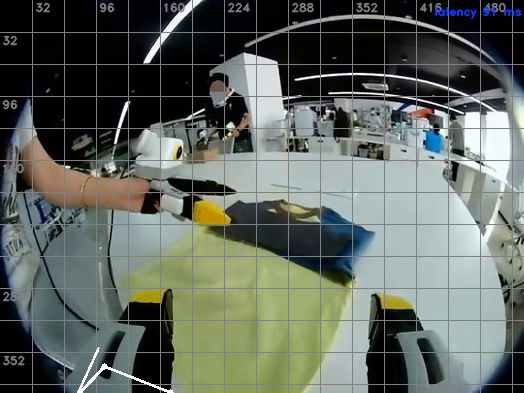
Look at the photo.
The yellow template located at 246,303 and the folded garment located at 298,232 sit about 17.3 cm from each other.
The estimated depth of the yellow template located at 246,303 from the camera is 21.1 cm.
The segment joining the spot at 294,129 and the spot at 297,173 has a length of 206.7 cm.
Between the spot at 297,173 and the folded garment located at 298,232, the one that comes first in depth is the folded garment located at 298,232.
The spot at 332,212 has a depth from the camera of 38.2 cm.
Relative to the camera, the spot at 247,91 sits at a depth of 243.5 cm.
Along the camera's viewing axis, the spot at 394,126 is 387.9 cm out.
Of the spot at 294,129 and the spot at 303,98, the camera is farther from the spot at 303,98.
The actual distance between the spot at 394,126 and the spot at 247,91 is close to 456.2 cm.
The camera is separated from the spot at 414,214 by 33.0 cm.
